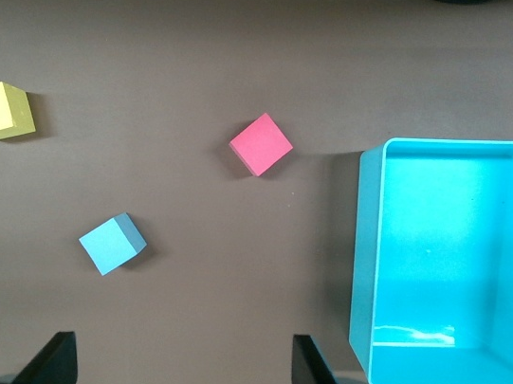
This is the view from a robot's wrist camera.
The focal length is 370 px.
Query: Estimate depth: the blue block at x=111, y=245.
Result: 0.497 m
Query: Which side would I find the blue block at x=111, y=245 on relative to my fingers, left or right?
Result: left
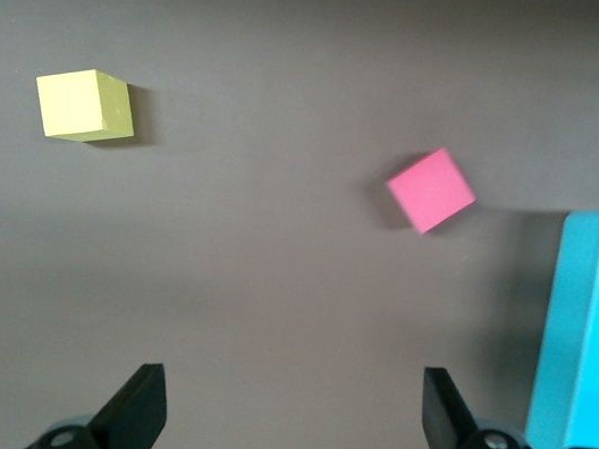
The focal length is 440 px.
Query: Estimate depth: the block at x=83, y=104.
Result: 0.433 m
Query: Which side would I find the block at x=83, y=104 on relative to my fingers, left or right?
Result: left
